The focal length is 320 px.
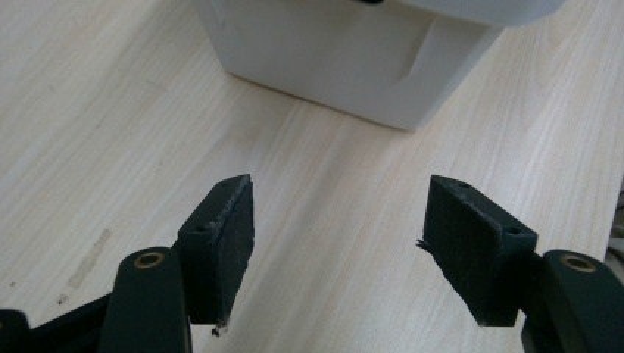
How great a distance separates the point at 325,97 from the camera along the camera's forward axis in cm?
21.8

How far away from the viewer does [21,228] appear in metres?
0.21

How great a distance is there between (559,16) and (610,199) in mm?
154

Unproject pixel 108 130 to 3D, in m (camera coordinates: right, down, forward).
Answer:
(-0.149, -0.034, 0.231)

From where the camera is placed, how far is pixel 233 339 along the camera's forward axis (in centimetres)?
18.8

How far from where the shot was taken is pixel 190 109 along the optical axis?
0.23 metres

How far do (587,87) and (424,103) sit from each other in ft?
0.51

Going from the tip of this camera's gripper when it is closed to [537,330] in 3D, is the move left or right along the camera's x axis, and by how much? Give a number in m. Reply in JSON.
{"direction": "right", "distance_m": 0.036}

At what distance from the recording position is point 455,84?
0.532 ft

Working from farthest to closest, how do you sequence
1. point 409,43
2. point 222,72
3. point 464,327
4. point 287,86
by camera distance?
point 222,72 > point 287,86 > point 464,327 > point 409,43

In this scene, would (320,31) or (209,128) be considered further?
(209,128)

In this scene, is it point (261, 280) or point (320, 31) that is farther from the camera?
point (261, 280)

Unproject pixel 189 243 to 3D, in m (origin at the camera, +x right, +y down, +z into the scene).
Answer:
(-0.027, 0.014, 0.069)

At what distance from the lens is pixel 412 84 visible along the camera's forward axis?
0.17 metres

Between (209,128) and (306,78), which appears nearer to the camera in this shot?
(306,78)

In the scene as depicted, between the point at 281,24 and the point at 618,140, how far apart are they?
24.7 cm

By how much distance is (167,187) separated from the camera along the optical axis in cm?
21.7

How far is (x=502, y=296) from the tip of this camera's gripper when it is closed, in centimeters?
5.7

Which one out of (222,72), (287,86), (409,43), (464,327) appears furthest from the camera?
(222,72)

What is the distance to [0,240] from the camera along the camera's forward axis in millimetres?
207

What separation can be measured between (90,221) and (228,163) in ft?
0.32

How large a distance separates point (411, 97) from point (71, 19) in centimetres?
28.4

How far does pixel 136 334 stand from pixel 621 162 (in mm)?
298

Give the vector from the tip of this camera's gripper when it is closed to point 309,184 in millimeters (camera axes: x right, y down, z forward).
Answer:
(-11, -2, 103)

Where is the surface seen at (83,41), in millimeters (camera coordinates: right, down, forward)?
(-186, -110, 257)

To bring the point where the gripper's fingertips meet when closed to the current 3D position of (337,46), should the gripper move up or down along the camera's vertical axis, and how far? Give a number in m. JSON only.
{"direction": "up", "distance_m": 0.075}

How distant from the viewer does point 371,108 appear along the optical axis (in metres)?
0.21
